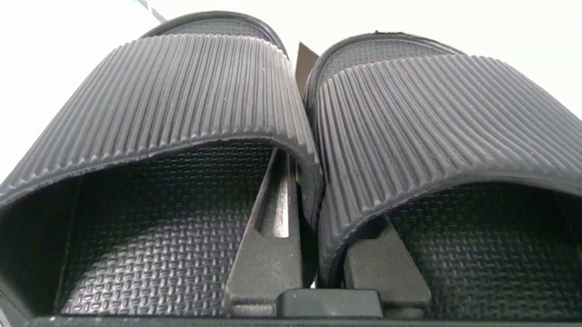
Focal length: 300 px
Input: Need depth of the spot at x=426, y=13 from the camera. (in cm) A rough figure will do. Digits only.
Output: 37
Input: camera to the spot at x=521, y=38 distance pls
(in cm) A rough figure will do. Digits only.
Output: 33
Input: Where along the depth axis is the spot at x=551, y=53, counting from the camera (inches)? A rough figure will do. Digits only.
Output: 13
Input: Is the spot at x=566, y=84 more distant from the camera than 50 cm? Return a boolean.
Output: False
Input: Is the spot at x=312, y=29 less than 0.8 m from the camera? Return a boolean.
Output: True
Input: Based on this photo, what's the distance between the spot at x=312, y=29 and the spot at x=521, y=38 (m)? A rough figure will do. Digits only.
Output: 0.24
